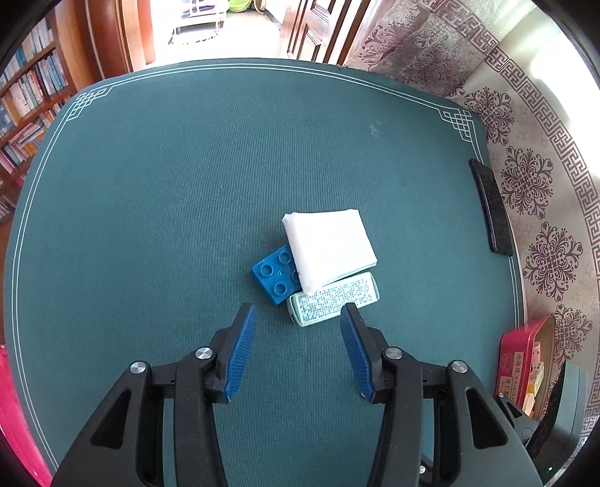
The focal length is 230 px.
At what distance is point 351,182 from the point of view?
21.6 centimetres

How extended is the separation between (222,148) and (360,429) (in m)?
0.290

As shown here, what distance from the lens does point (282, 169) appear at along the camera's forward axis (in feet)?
0.667

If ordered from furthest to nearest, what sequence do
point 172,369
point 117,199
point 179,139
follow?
point 179,139
point 117,199
point 172,369

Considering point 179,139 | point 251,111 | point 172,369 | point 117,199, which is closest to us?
point 172,369

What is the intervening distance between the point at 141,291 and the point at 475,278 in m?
0.356

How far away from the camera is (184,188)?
0.179 m

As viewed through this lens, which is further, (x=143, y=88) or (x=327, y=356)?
(x=143, y=88)

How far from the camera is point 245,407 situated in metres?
0.144

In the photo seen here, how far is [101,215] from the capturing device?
15.4cm

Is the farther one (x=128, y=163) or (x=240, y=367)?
(x=128, y=163)

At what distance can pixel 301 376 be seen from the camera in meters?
0.160

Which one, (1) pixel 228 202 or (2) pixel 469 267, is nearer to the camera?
(1) pixel 228 202

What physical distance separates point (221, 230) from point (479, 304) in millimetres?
307

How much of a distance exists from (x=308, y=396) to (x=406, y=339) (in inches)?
4.04

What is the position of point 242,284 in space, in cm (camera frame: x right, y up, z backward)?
(-4.1, -2.6, -17.0)

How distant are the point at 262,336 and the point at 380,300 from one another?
0.345 feet

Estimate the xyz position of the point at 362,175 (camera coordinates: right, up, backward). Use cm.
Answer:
(6.8, 7.7, -22.1)

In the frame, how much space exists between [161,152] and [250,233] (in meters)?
0.126

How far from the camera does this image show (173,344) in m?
0.146

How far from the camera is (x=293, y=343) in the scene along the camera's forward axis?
166 millimetres

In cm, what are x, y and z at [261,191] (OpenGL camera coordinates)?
(-3.1, 5.1, -19.3)

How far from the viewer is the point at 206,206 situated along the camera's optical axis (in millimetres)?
179
